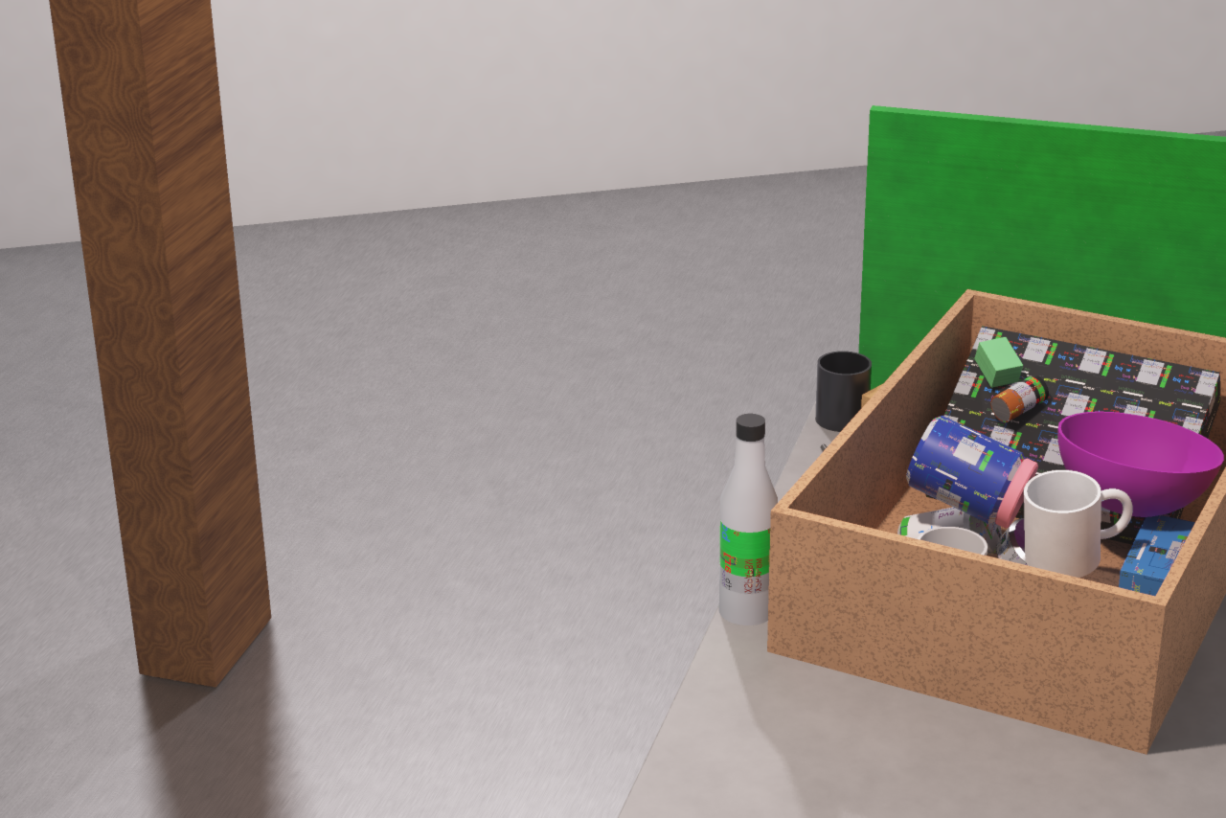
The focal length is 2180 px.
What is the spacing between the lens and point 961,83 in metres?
5.741

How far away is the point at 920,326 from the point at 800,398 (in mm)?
1511

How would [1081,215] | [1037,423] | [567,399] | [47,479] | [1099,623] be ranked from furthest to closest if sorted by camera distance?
[567,399]
[47,479]
[1081,215]
[1037,423]
[1099,623]

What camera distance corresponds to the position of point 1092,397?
99.00 inches

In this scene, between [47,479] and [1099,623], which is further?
[47,479]

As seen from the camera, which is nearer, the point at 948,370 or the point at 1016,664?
the point at 1016,664

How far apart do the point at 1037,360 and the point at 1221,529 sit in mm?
392

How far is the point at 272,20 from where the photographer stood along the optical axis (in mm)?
5246

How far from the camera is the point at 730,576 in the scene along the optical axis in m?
2.295

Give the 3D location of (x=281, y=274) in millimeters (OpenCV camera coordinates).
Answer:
(-792, -321, 5192)

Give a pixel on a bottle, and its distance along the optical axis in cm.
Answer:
[746, 528], 225.9 cm

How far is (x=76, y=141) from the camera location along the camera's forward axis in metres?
3.254

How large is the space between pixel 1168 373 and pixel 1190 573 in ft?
1.479

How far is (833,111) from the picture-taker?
569.3 centimetres

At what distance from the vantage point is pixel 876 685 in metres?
2.214

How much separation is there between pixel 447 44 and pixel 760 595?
3.311 metres

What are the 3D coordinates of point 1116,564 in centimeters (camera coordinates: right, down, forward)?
(55.7, 17.2, 241.0)

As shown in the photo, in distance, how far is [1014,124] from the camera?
2.908 meters
